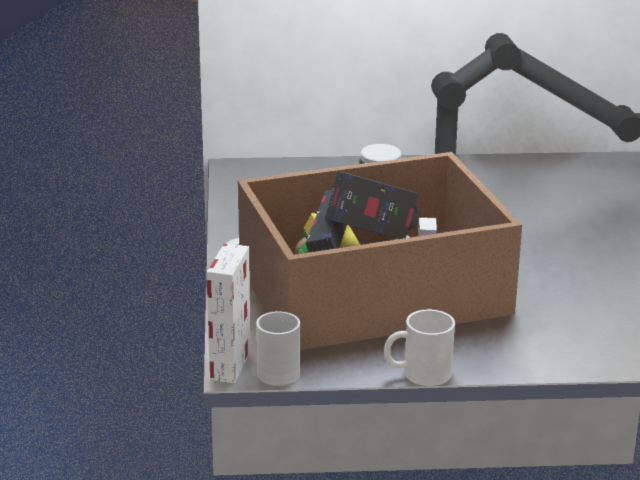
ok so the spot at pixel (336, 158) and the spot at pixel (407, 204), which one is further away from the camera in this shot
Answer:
I think the spot at pixel (336, 158).
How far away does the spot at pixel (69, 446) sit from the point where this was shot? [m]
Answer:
Looks like 3.53 m.
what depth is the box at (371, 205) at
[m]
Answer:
Somewhere near 2.43 m.
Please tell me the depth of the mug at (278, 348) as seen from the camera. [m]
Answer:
About 2.28 m.
